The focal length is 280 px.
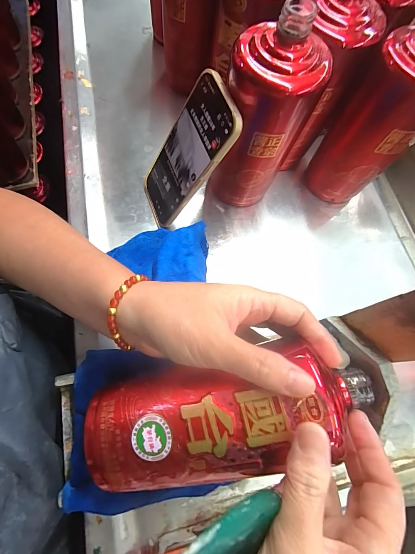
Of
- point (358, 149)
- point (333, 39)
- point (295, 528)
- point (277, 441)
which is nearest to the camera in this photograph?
point (295, 528)

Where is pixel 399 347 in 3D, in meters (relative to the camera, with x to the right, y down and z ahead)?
(0.122, 0.045, 0.192)

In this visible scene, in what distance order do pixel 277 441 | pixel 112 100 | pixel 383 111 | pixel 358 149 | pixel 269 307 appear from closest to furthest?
pixel 277 441
pixel 269 307
pixel 383 111
pixel 358 149
pixel 112 100

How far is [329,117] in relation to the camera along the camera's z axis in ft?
1.07

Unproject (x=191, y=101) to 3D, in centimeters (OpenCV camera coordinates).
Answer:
(-1.7, -17.4, 27.7)

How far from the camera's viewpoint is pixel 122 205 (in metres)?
0.36

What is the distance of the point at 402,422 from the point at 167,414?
26.9cm

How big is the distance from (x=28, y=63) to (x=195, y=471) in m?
0.85

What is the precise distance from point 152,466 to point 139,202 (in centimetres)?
29.0

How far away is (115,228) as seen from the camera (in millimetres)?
348

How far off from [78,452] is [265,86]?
1.119 ft

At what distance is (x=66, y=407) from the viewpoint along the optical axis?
26.4 cm

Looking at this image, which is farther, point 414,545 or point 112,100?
point 112,100

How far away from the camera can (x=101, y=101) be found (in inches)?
16.04

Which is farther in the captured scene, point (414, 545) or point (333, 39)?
point (414, 545)

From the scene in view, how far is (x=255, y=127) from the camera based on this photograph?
26.2 centimetres

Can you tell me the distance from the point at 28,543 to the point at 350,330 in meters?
0.31

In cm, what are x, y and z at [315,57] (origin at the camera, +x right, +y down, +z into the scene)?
(8.4, -17.5, 22.8)

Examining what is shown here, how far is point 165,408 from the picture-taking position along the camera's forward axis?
7.46 inches

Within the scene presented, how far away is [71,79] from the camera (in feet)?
1.34

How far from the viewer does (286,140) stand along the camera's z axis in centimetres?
27.5

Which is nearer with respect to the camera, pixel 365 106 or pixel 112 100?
pixel 365 106

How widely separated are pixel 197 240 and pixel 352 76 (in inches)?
8.54
